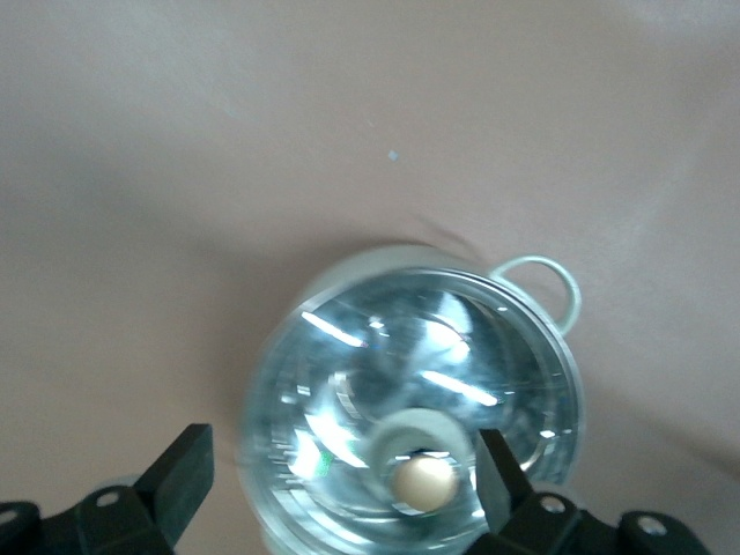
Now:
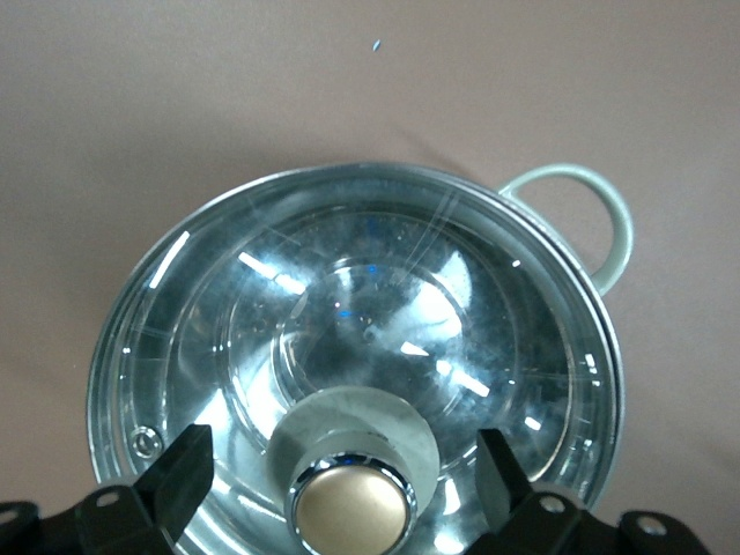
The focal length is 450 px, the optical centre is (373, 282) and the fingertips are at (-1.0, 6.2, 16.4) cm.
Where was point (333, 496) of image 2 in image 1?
[411, 476]
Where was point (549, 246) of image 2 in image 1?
[526, 310]
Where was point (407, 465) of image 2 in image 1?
[453, 453]
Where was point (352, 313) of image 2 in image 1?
[389, 353]
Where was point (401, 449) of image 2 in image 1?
[445, 446]
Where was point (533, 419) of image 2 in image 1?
[524, 418]
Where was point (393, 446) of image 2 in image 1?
[440, 445]
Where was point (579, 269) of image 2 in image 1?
[546, 322]
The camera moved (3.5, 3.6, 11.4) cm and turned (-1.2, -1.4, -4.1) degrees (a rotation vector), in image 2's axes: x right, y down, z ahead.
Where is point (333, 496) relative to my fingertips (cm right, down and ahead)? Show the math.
Match in image 1: (411, 476)
Lens distortion: small
Corrected for the turn = (411, 476) rotated by (1.2, 1.4, 4.1) degrees = (408, 468)
Shift in x = 408 - 333 = 75 px
Pixels from centre = 408 - 373 = 35 px
Depth = (focal length * move right - pixels from centre * move ahead) / shift = (450 * 3.5 - 35 * 11.4) / 75 = (1575 - 399) / 75 = 1176 / 75 = 15.7 cm
Right of the camera = (x - centre x) * depth / focal length = (333 - 373) * 15.7 / 450 = -1.4 cm
Down from the camera = (y - centre y) * depth / focal length = (496 - 282) * 15.7 / 450 = 7.5 cm
From the fingertips = (right, down, depth) - fingertips = (-1.4, 7.5, 15.7) - (-1.0, 6.2, 16.4) = (-0.4, 1.3, -0.7) cm
If I closed now, would that point be between the fingertips? maybe
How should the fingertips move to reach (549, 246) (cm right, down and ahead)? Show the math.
Match in image 1: (526, 310)
Lens distortion: small
Corrected for the turn = (526, 310) rotated by (1.2, 1.4, 4.1) degrees = (536, 312)
Shift in y = 312 - 246 = 66 px
Pixels from centre = 312 - 282 = 30 px
Depth = (focal length * move down - pixels from centre * move ahead) / shift = (450 * 3.6 - 30 * 11.4) / 66 = (1620 - 342) / 66 = 1278 / 66 = 19.4 cm
Right of the camera = (x - centre x) * depth / focal length = (549 - 373) * 19.4 / 450 = 7.6 cm
Down from the camera = (y - centre y) * depth / focal length = (246 - 282) * 19.4 / 450 = -1.6 cm
From the fingertips = (right, down, depth) - fingertips = (7.6, -1.6, 19.4) - (-1.0, 6.2, 16.4) = (8.6, -7.8, 3.0) cm
If I closed now, would that point be between the fingertips? no
